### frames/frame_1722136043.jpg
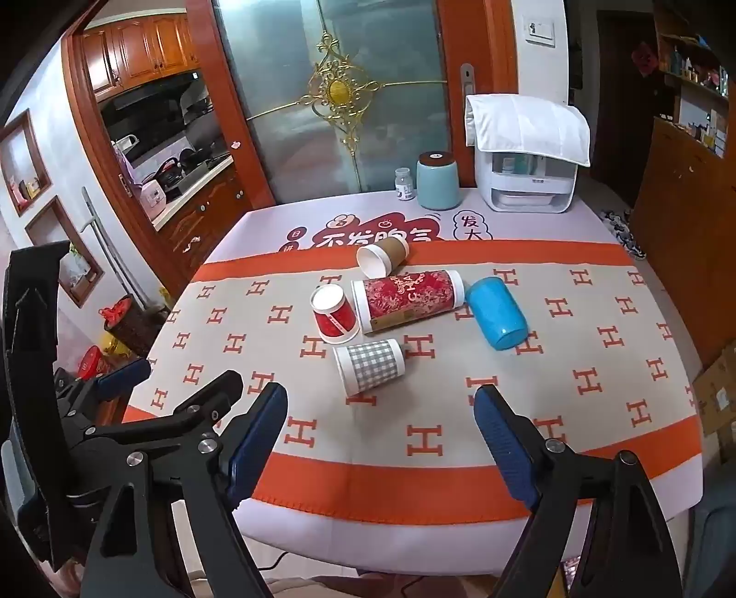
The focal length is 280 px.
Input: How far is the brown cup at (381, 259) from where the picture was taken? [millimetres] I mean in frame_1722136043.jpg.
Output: The depth is 485 millimeters.
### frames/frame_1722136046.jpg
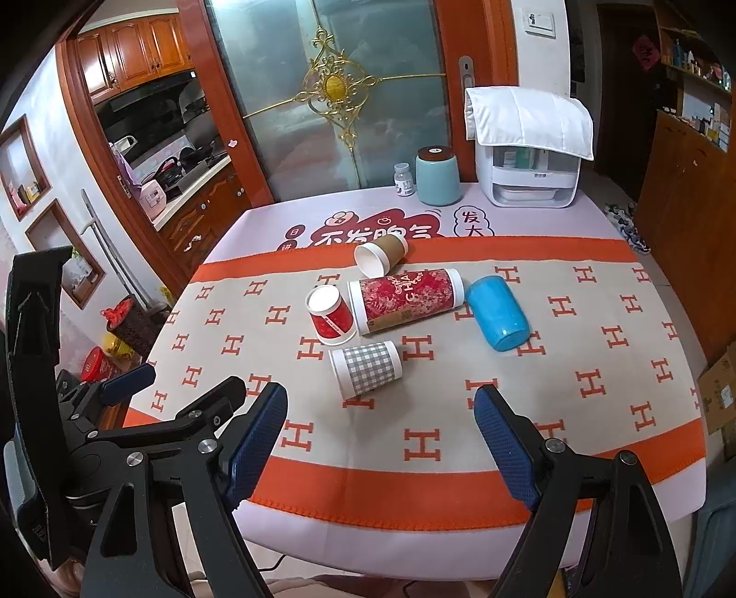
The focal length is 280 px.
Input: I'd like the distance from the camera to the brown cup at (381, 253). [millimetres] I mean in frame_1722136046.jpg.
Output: Its depth is about 479 millimeters.
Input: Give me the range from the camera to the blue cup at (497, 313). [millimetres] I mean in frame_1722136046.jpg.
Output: Its depth is about 369 millimeters.
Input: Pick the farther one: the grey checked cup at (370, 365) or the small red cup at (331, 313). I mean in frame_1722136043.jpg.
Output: The more distant is the small red cup.
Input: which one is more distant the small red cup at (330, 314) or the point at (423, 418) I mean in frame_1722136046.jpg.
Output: The small red cup at (330, 314).
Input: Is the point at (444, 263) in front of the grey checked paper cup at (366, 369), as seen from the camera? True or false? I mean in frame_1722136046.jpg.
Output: False.
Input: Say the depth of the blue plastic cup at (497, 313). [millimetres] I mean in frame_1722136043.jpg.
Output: Its depth is about 381 millimeters.
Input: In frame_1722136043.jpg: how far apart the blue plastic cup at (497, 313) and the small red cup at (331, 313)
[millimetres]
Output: The distance is about 240 millimeters.
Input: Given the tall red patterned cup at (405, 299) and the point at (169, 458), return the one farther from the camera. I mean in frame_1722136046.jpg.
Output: Looks like the tall red patterned cup at (405, 299).
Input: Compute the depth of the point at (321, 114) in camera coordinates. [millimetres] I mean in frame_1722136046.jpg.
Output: Close to 638 millimeters.
